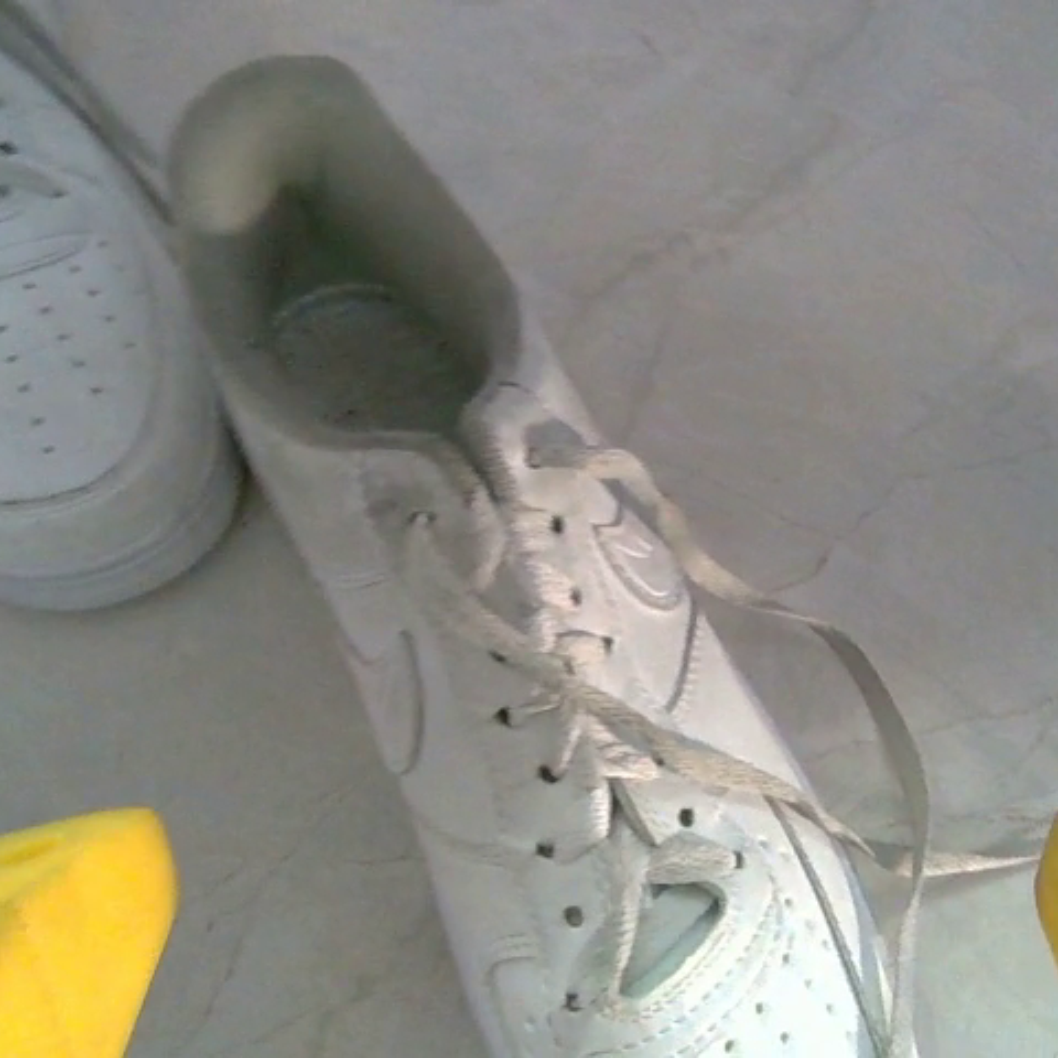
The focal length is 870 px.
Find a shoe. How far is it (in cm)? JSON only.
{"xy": [71, 461], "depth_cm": 20.4}
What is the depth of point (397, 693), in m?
0.171
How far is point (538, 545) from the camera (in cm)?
16.0
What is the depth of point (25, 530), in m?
0.203
